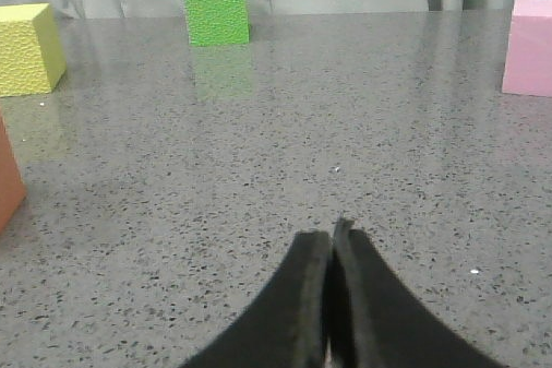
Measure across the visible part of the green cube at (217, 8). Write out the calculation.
True span ≈ 5.9 cm
Edges: (186, 11), (246, 7)
Apparent span = √((246 − 186)² + (11 − 7)²) = 60 px
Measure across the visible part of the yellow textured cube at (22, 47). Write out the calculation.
True span ≈ 7.6 cm
Edges: (22, 4), (22, 94)
Apparent span = 94 − 4 = 90 px
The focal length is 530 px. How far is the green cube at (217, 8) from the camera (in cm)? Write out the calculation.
Depth = focal length × true span / apparent span = 530 × 5.9 / 60 = 52.1 cm
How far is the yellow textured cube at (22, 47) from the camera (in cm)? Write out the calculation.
Depth = focal length × true span / apparent span = 530 × 7.6 / 90 = 44.8 cm
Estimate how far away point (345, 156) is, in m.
0.325
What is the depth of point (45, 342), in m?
0.200
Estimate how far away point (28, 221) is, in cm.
27.2
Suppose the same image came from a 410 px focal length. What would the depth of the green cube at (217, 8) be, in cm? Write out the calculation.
Depth = focal length × true span / apparent span = 410 × 5.9 / 60 = 40.3 cm
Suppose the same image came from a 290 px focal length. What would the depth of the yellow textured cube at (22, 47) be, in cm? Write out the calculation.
Depth = focal length × true span / apparent span = 290 × 7.6 / 90 = 24.5 cm
